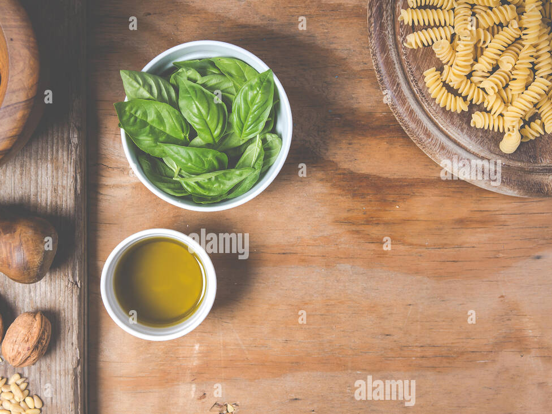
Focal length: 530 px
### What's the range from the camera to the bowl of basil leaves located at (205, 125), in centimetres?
The bowl of basil leaves located at (205, 125) lies at roughly 34.7 cm from the camera.

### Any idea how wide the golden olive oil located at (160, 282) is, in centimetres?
The estimated width of the golden olive oil located at (160, 282) is 6.7 cm.

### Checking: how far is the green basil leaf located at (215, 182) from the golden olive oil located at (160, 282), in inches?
Measured point to point, the green basil leaf located at (215, 182) and the golden olive oil located at (160, 282) are 3.6 in apart.

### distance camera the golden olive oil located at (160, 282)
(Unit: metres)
Relative to the camera, the golden olive oil located at (160, 282) sits at a depth of 0.393 m.

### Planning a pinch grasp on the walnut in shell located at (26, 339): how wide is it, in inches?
In reality, the walnut in shell located at (26, 339) is 1.2 in wide.

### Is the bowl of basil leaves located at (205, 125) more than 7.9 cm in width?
yep

